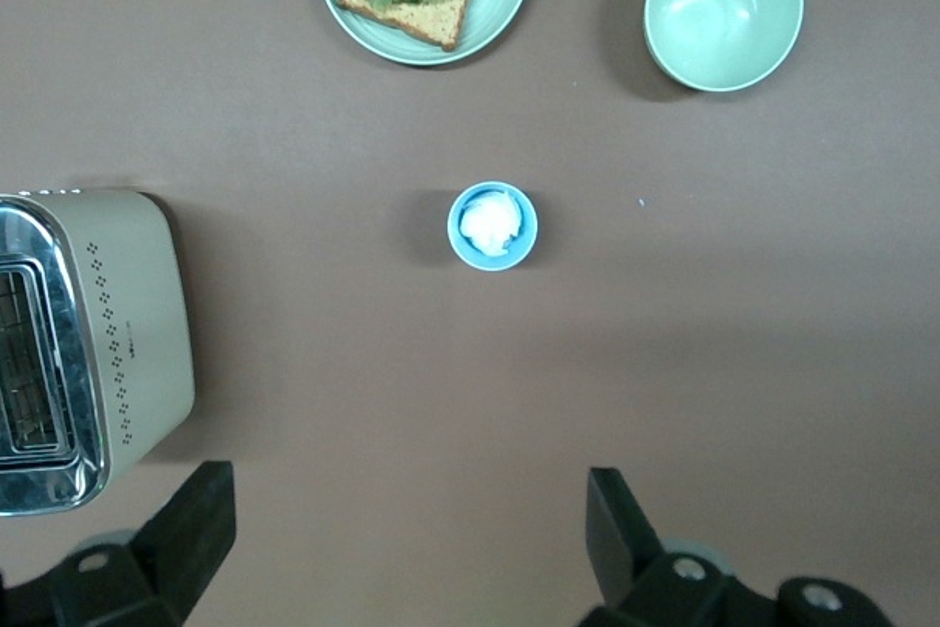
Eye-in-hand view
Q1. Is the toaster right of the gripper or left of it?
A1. left

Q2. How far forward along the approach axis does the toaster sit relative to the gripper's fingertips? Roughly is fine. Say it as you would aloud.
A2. twenty-eight centimetres

